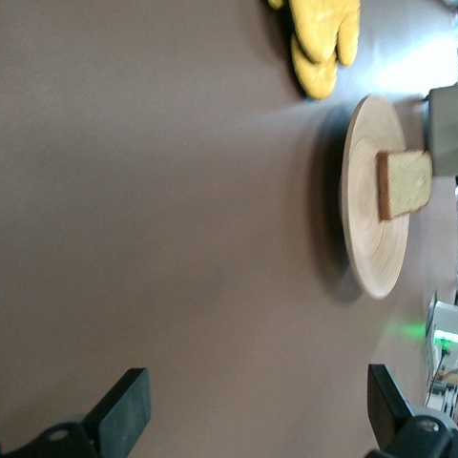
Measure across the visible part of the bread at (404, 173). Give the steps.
Real size ≈ 10.6 cm
Edges: (404, 151), (406, 213)
Size in the image = √((406 − 404)² + (213 − 151)²) = 62 px
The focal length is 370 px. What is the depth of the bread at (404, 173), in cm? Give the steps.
Distance from the camera = focal length × real size ÷ size in the image = 370 × 10.6 ÷ 62 = 63.3 cm
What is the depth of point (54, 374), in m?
0.203
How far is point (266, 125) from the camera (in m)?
0.370
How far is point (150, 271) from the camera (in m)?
0.256
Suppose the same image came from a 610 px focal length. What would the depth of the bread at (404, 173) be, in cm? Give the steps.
Distance from the camera = focal length × real size ÷ size in the image = 610 × 10.6 ÷ 62 = 104.3 cm
